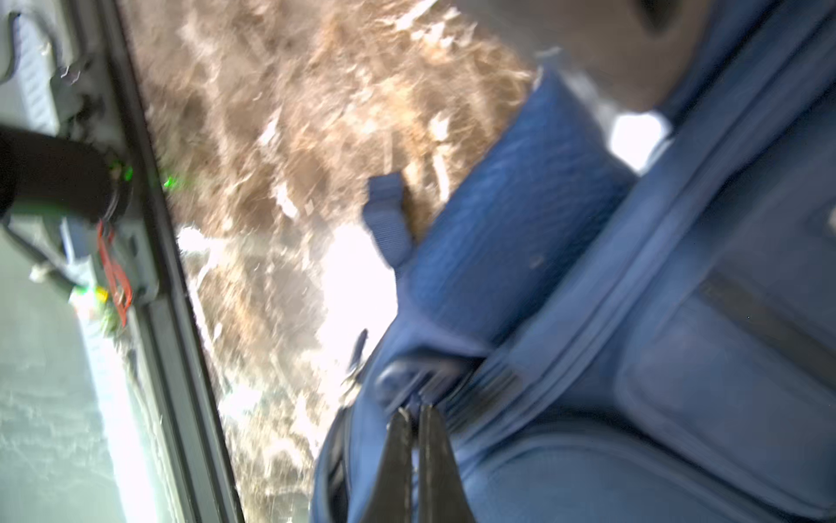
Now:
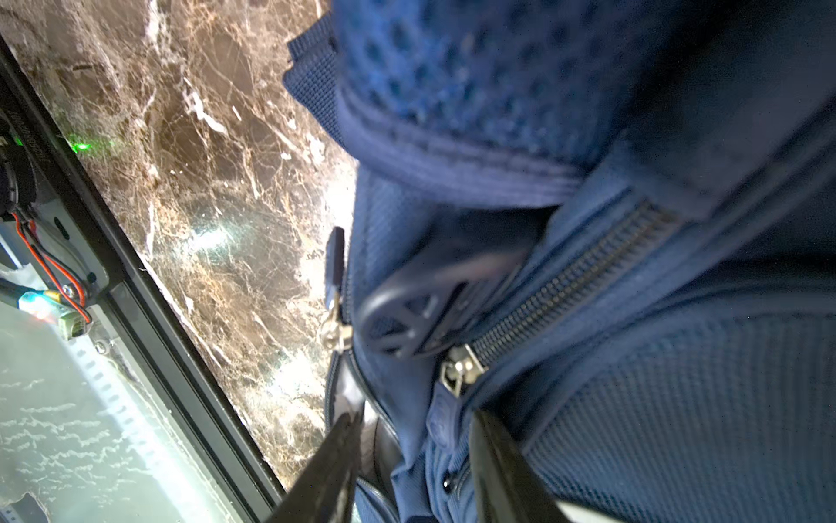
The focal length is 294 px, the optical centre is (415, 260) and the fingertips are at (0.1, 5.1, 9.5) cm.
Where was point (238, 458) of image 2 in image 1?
[210, 480]
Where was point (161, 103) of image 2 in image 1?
[252, 184]
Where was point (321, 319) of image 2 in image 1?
[331, 375]
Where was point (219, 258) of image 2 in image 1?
[257, 304]
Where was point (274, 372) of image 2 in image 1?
[272, 409]
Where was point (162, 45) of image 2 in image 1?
[267, 150]
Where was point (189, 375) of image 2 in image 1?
[193, 393]
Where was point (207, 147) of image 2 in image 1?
[276, 223]
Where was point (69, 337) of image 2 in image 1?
[103, 337]
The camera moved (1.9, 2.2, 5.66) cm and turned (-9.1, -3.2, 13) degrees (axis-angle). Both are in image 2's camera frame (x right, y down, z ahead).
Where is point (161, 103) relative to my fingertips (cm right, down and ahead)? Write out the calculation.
Match in image 1: (252, 184)
Lens distortion: small
Without the rotation = (252, 184) rotated by (9.1, 3.2, -13) degrees = (248, 174)
Shift in x = 248 - 161 = 87 px
Pixels from centre = 248 - 415 = -167 px
Depth = (focal length · move right - pixels from centre · move ahead) / shift = (294 · 1.9 - (-167) · 5.66) / 87 = (558.6 - (-945.22)) / 87 = 1503.82 / 87 = 17.3 cm
Right of the camera ≈ -15.0 cm
Down from the camera ≈ -8.7 cm
From the fingertips = (right, down, depth) - fingertips = (-15.0, -8.7, 17.3) - (0.1, 5.1, 9.5) = (-15.1, -13.8, 7.8) cm
Between the fingers? no
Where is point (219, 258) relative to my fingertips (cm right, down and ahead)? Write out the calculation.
Match in image 1: (257, 304)
Lens distortion: small
Without the rotation = (257, 304) rotated by (9.1, 3.2, -13) degrees = (288, 288)
Shift in x = 288 - 219 = 69 px
Pixels from centre = 288 - 415 = -127 px
Depth = (focal length · move right - pixels from centre · move ahead) / shift = (294 · 1.9 - (-127) · 5.66) / 69 = (558.6 - (-718.82)) / 69 = 1277.42 / 69 = 18.5 cm
Right of the camera = (x - centre x) · depth / focal length = (219 - 415) · 18.5 / 294 = -12.3 cm
Down from the camera = (y - centre y) · depth / focal length = (258 - 260) · 18.5 / 294 = -0.1 cm
From the fingertips = (right, down, depth) - fingertips = (-12.3, -0.1, 18.5) - (0.1, 5.1, 9.5) = (-12.4, -5.2, 9.0) cm
Between the fingers? no
